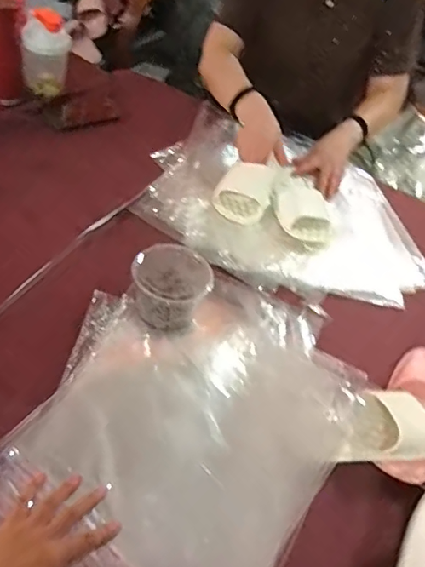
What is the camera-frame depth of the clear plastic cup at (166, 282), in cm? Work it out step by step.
Edges: (171, 243), (171, 333)
True size across the line of sight ≈ 13.4 cm
Size in pixels = 333 − 243 = 90 px
Focal length ≈ 490 px
Distance = focal length × true size / size in pixels = 490 × 13.4 / 90 = 73.0 cm
